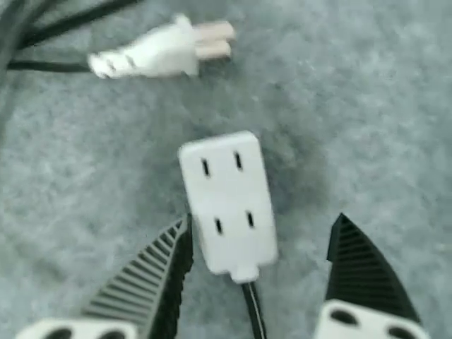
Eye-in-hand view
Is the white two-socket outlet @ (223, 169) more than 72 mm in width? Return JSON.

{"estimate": false}

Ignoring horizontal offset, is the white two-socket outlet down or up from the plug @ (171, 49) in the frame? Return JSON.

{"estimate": "down"}

